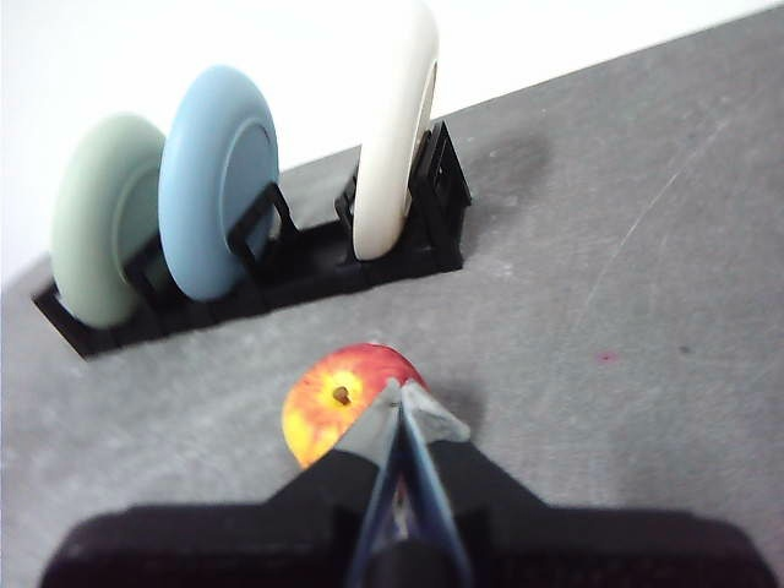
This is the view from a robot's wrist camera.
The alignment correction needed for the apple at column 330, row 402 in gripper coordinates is 0.033 metres left and 0.066 metres down.
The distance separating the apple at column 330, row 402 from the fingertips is 0.126 metres.
